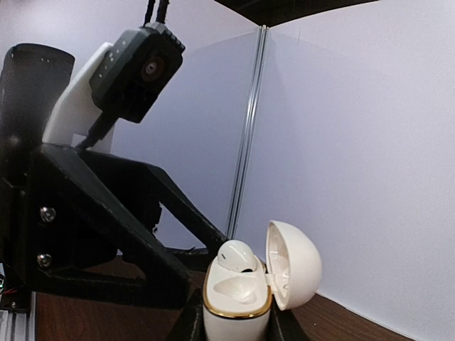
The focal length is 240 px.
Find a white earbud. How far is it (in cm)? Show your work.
Location: (236, 256)
Edge pixels: (217, 256), (254, 256)
Span in the image = 254 - 217 = 37 px
True span ≈ 1.4 cm
Depth = focal length * true span / span in the image = 240 * 1.4 / 37 = 9.1 cm
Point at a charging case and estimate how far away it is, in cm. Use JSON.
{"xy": [237, 298], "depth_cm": 6.9}
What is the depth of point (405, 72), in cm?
49.4
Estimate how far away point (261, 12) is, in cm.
292.4
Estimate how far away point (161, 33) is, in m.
0.104
